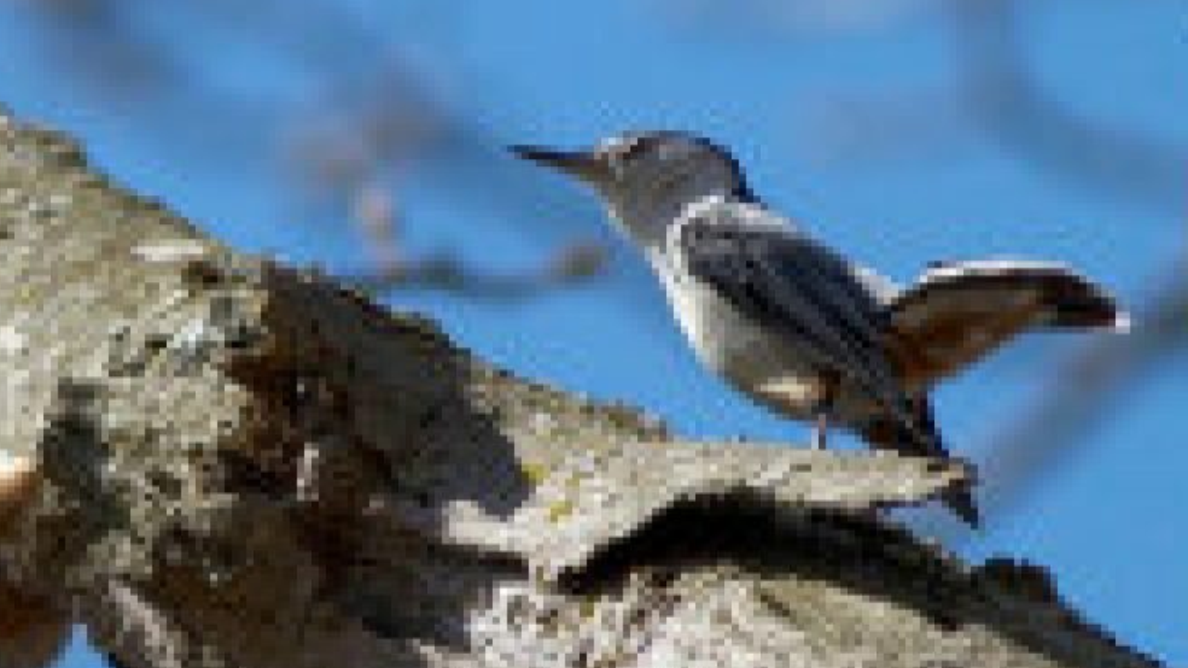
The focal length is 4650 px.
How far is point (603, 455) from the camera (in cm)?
72.6
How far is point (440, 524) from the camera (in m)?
0.727
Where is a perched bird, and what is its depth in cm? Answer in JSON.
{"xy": [817, 299], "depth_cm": 96.5}
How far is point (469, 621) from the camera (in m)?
0.717
